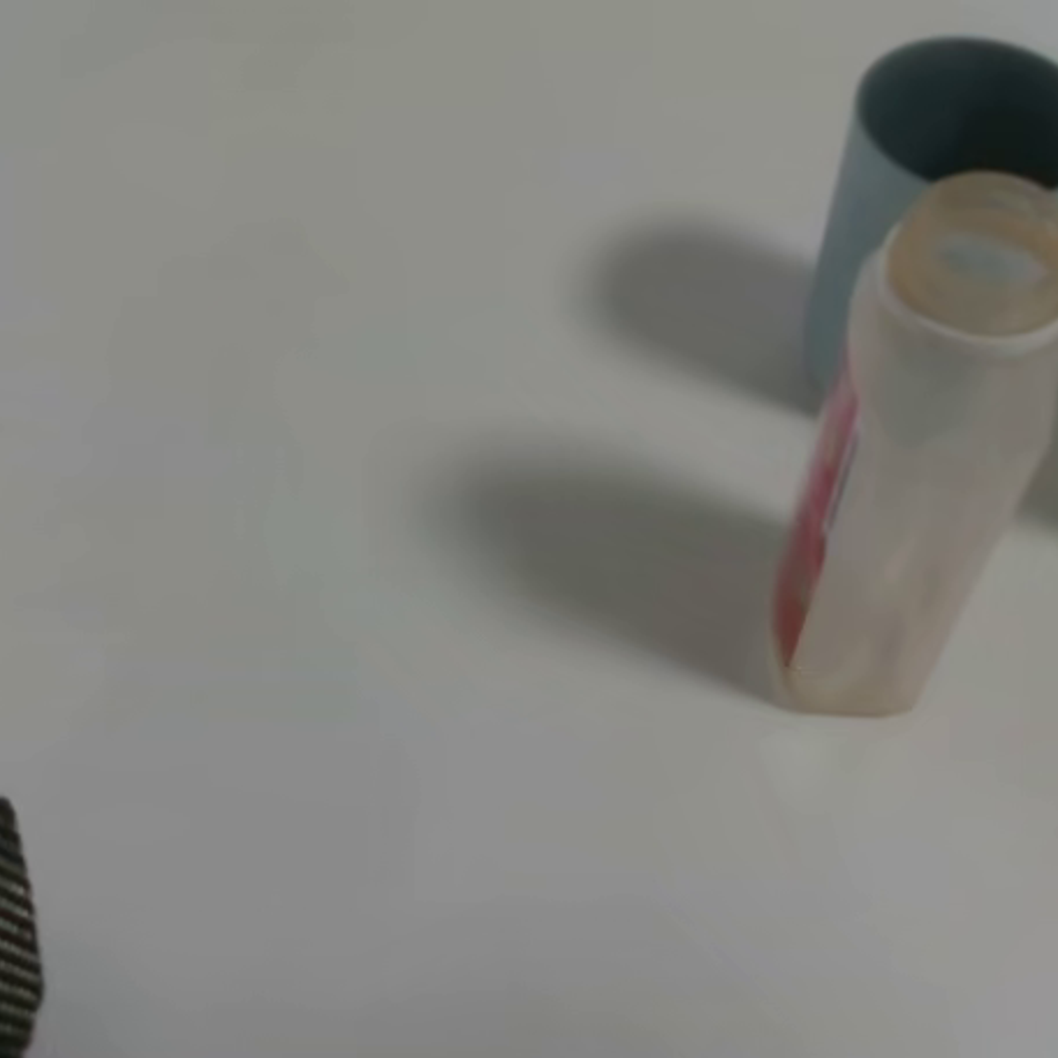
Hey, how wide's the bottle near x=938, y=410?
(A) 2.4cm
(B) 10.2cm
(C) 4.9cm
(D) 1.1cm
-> C
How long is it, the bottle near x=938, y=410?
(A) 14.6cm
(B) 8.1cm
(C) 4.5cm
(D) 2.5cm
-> A
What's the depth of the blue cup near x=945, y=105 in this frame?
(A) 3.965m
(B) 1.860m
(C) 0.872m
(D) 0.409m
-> D
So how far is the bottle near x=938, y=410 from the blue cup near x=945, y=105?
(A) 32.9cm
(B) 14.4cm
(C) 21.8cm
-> B
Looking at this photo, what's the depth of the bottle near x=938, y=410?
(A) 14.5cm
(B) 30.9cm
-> B
